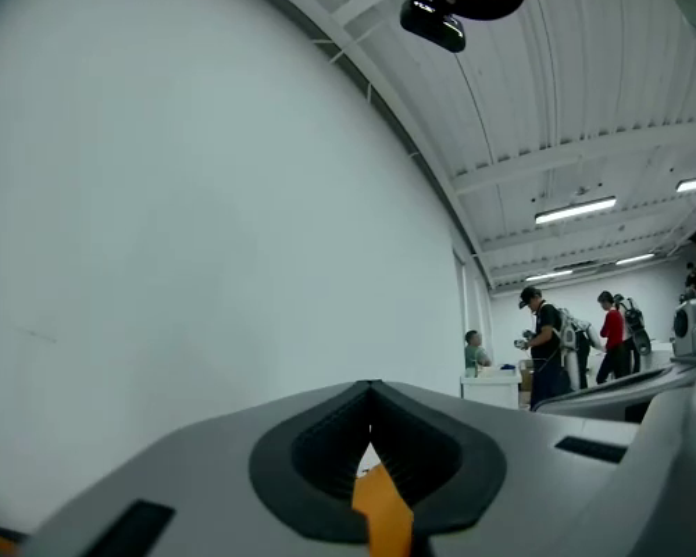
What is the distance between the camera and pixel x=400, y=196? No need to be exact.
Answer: 129 cm or so.
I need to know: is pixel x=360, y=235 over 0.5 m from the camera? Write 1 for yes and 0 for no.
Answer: 1
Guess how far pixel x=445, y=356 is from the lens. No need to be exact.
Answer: I'd say 139 cm.
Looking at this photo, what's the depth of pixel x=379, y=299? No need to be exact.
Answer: About 87 cm.
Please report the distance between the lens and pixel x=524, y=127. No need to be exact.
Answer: I'd say 126 cm.
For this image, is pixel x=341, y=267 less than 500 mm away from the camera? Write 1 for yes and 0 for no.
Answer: 0
